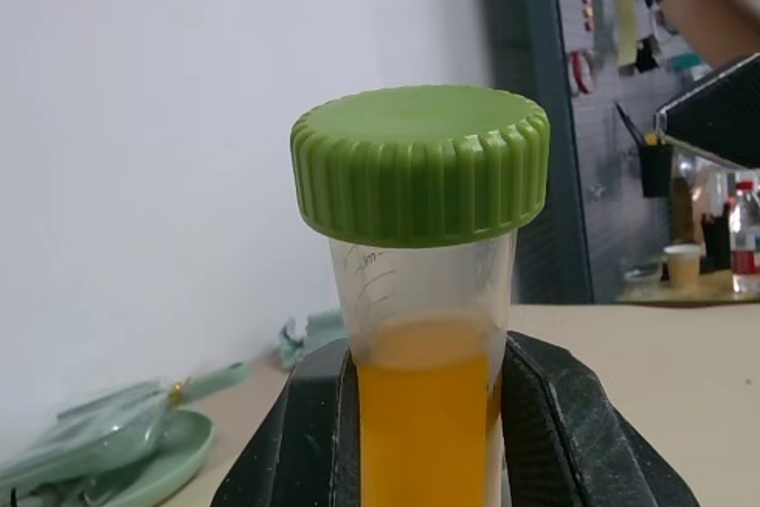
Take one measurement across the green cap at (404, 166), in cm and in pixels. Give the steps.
True size ~ 3.1 cm
Edge pixels: (295, 173), (546, 159)
Size in pixels = sqrt((546 - 295)**2 + (173 - 159)**2) = 251 px
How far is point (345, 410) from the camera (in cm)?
8.1
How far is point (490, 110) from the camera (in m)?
0.077
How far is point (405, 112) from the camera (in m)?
0.079
